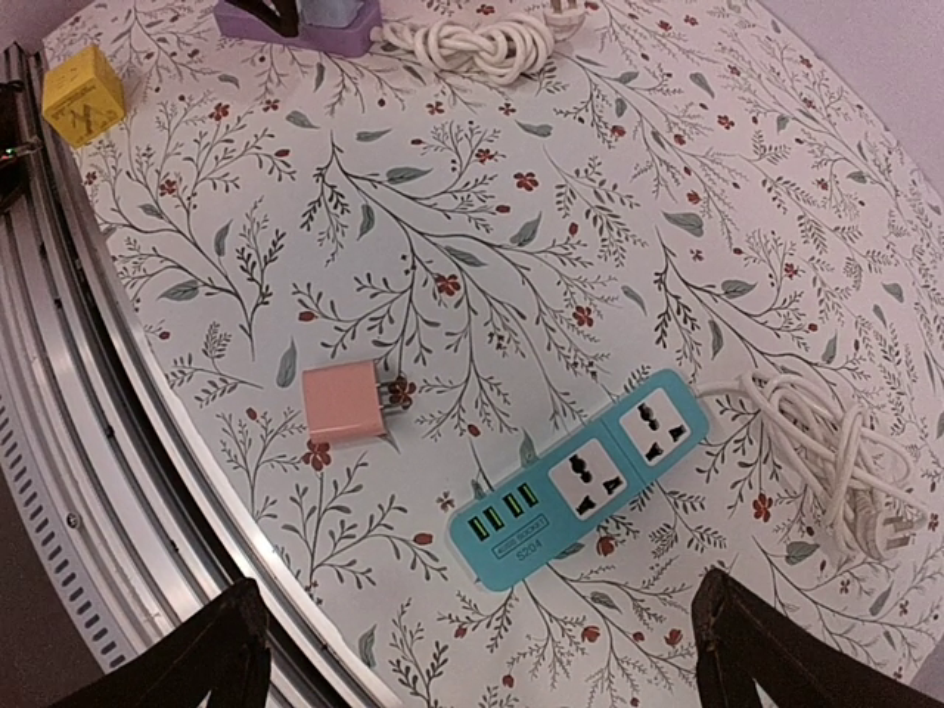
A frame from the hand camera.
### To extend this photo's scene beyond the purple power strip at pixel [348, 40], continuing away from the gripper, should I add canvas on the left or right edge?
left

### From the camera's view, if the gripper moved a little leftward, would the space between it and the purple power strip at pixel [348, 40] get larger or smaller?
smaller

